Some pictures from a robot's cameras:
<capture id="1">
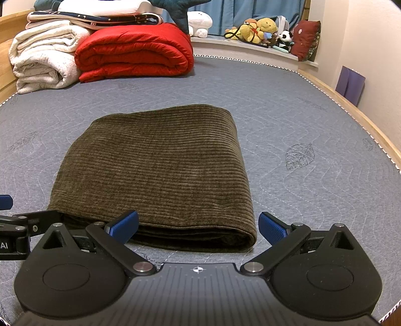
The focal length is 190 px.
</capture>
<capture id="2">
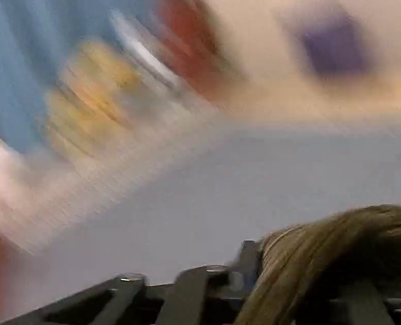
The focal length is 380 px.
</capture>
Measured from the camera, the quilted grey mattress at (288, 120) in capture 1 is 552 mm away.
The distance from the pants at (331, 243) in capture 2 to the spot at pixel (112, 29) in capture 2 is 1943 mm.
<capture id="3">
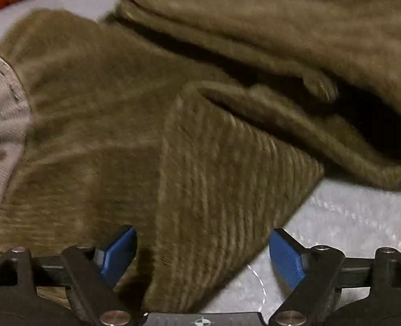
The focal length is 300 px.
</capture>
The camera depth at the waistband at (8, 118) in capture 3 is 248 mm.
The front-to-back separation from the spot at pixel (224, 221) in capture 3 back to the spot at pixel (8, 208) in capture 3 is 31 mm.
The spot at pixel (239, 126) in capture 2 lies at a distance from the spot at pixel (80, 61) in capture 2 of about 1104 mm.
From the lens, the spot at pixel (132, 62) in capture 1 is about 712 mm away.
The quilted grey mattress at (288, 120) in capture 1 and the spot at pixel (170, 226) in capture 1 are 525 mm apart.
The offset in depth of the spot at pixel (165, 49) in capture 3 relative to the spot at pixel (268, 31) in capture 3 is 59 mm.
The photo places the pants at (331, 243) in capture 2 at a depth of 87 mm.
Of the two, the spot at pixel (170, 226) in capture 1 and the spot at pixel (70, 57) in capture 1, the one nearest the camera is the spot at pixel (170, 226) in capture 1.
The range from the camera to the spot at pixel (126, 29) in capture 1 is 607 mm.
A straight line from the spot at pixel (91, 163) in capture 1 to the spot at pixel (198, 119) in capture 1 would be 203 mm long.
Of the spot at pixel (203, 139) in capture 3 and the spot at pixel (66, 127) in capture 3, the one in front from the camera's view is the spot at pixel (203, 139) in capture 3.
